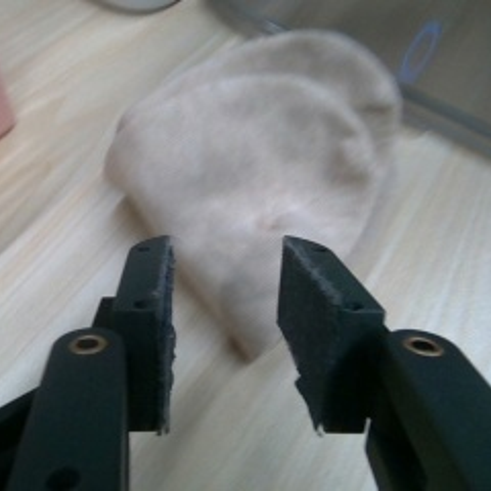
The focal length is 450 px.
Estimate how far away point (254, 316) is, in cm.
12.2
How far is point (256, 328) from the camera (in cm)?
12.8
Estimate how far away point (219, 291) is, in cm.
12.5
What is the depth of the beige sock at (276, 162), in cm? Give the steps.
Actual span ≈ 8.0 cm
Endpoints: (203, 63), (347, 257)
Span in the image = √((347 - 203)² + (257 - 63)²) = 242 px
Depth = focal length × actual span / span in the image = 450 × 8.0 / 242 = 14.9 cm
